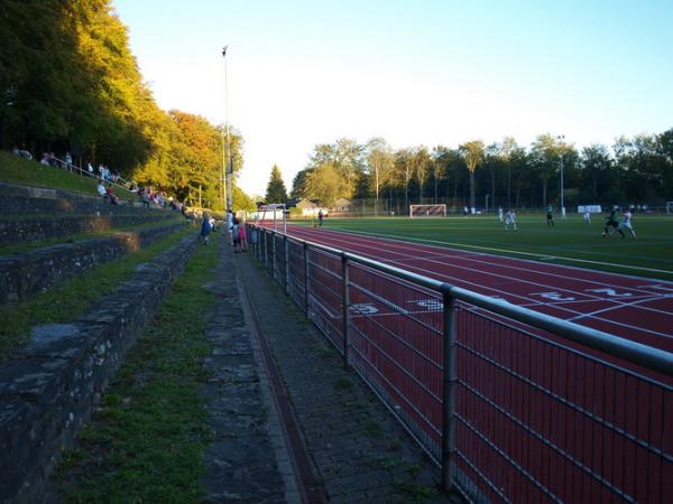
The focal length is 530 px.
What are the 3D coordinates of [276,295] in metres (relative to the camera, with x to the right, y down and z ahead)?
(-1.31, 0.94, 11.69)

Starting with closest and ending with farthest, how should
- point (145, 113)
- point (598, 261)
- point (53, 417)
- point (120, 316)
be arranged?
point (53, 417)
point (120, 316)
point (598, 261)
point (145, 113)

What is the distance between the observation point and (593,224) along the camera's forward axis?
44.5m

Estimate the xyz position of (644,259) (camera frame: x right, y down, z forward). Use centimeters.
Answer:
(1020, 24, 1770)

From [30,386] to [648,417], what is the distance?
3.12 m

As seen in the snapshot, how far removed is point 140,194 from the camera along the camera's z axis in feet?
135

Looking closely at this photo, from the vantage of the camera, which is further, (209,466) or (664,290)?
(664,290)

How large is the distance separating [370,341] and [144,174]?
2249 inches

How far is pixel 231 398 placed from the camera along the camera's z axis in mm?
4988

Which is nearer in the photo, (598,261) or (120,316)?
(120,316)

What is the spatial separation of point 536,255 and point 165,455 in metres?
17.8

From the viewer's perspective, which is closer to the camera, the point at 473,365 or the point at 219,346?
the point at 473,365

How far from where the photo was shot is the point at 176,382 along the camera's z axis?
5195 mm

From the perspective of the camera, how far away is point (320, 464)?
387 cm

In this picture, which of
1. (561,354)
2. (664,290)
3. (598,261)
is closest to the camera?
(561,354)

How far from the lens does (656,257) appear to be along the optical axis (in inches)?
720

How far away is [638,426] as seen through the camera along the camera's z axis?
6.81ft

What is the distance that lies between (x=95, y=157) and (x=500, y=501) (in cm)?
5209

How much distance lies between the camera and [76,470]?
3328 mm

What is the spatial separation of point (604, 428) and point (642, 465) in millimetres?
223

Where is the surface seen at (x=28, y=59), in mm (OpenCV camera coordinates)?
(-10381, -6486, 18016)

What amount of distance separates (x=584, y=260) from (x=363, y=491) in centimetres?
1649

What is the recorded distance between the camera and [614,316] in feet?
30.3
